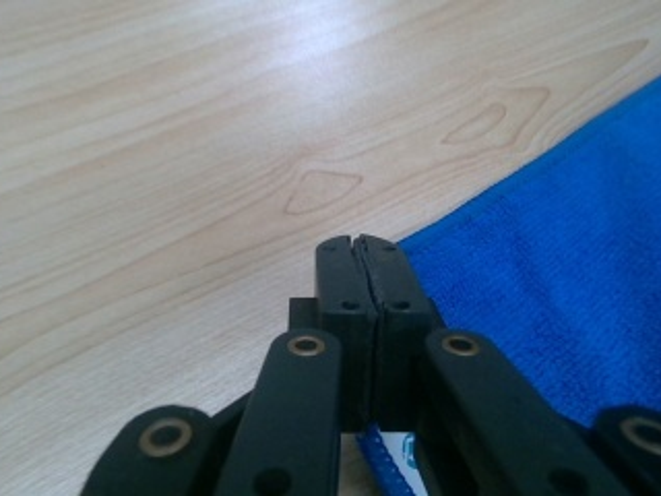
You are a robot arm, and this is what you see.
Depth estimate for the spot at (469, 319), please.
0.121 m or so.

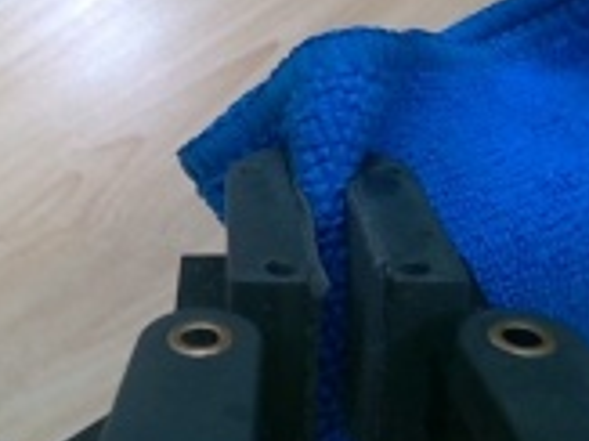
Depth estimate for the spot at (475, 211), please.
0.107 m or so.

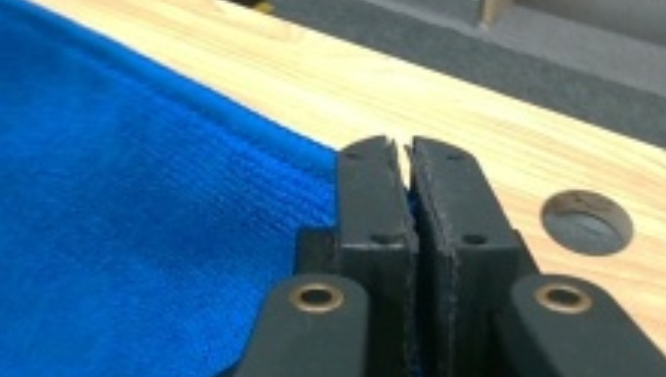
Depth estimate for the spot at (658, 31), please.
1.541 m or so.

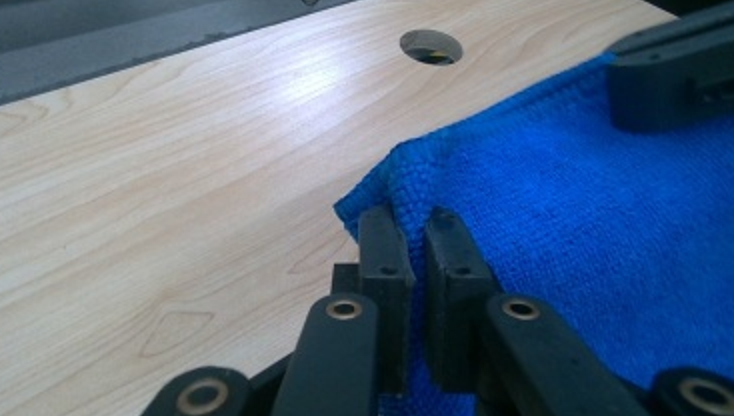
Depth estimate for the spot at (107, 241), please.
0.201 m or so.

